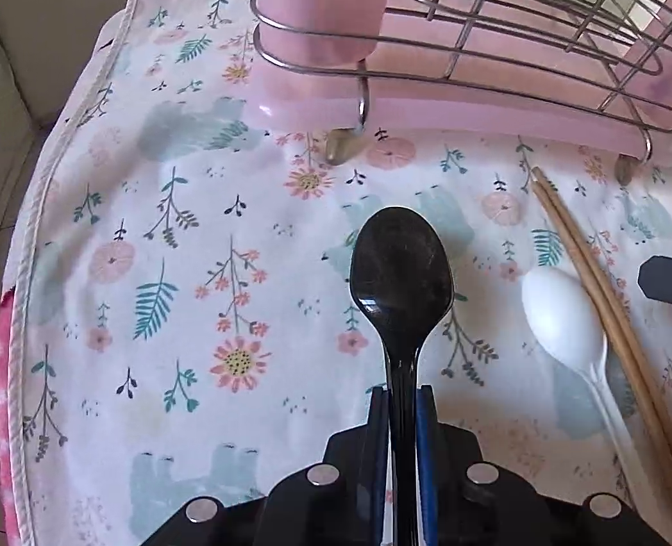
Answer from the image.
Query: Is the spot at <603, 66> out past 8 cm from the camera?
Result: yep
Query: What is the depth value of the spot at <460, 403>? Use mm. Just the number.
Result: 139
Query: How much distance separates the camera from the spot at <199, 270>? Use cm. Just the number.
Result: 15.3
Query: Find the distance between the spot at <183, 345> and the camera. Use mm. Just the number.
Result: 142
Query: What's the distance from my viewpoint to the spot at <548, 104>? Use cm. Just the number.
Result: 16.8
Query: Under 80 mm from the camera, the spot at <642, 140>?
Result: nope
